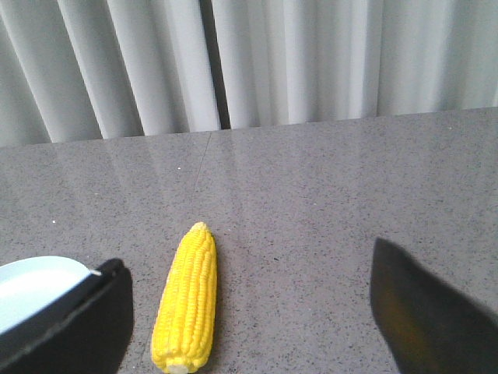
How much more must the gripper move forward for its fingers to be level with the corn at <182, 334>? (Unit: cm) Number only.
15.3

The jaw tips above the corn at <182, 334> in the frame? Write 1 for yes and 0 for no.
1

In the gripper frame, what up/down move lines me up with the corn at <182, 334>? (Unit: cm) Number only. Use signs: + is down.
16.0

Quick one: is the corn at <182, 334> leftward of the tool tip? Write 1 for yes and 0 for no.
1

